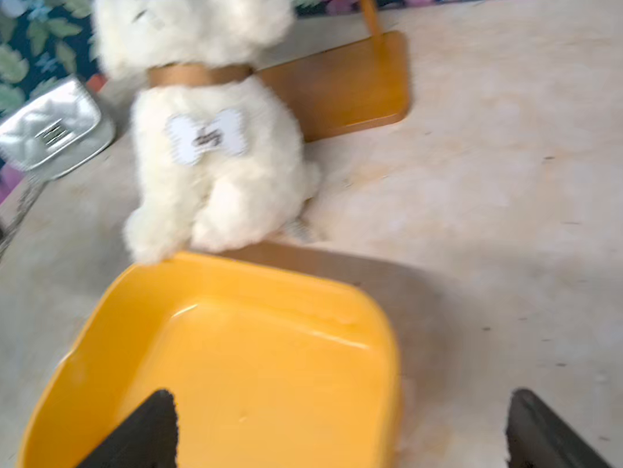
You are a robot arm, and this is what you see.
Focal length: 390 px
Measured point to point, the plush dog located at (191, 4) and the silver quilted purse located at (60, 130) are 15.2 in apart.
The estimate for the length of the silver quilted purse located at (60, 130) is 5.6 in.
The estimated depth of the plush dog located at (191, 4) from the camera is 10.7 in.
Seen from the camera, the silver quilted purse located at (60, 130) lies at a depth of 21.4 in.
